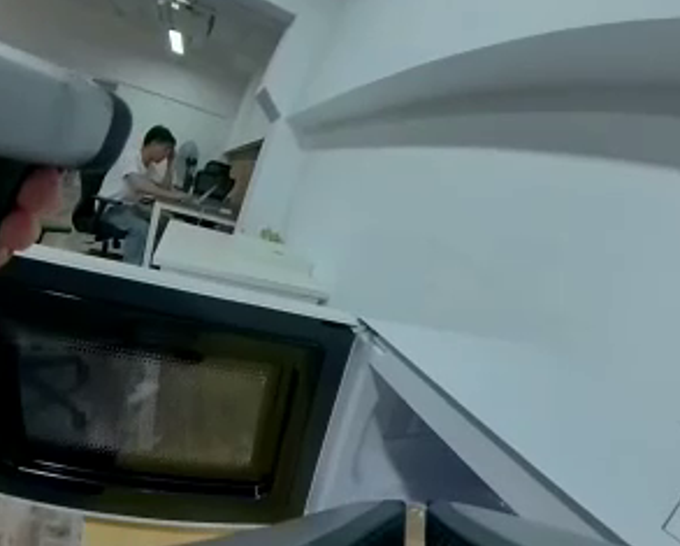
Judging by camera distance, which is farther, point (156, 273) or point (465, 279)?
point (465, 279)

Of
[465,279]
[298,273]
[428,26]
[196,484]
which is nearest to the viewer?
[196,484]

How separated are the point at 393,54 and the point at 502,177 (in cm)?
61.1

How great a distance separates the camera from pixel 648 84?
449 mm

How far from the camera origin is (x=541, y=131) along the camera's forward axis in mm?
663

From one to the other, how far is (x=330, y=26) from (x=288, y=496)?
8.259ft

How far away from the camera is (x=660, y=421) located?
1.073 feet

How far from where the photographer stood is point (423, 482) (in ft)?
1.266

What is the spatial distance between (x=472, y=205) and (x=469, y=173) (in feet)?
0.321

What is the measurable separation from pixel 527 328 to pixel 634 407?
0.245 meters

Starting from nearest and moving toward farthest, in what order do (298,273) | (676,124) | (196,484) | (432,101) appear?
(196,484)
(676,124)
(432,101)
(298,273)

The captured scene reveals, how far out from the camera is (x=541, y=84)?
666 millimetres

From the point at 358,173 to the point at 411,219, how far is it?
20.46 inches

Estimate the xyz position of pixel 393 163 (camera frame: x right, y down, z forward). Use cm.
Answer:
(17.6, -38.4, 121.4)

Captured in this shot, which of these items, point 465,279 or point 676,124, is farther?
point 465,279

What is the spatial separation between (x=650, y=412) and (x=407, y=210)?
0.848 m

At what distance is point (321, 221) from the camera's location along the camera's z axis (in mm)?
1694

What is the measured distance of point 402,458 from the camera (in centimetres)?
38.7

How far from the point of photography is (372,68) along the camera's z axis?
1180 mm

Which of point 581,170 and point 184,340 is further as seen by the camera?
point 581,170

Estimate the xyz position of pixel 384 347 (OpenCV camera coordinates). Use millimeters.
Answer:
(35, 60, 278)

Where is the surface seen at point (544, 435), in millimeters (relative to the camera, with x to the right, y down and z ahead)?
(120, 96, 170)

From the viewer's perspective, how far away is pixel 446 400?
0.201 metres
